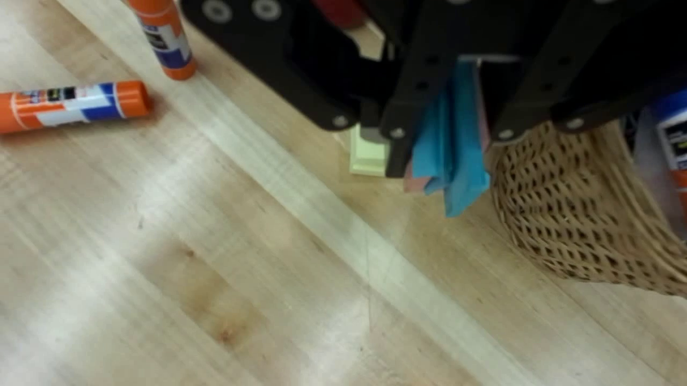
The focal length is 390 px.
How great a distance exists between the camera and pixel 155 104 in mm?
267

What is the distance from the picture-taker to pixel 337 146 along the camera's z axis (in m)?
0.276

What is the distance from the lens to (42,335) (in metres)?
0.230

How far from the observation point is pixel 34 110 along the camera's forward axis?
234mm

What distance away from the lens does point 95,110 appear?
0.241 meters

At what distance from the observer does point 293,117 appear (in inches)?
10.94

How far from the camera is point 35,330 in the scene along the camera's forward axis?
22.9 cm

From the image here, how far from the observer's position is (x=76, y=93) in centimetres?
23.8

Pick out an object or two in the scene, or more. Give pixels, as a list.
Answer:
- basket (579, 209)
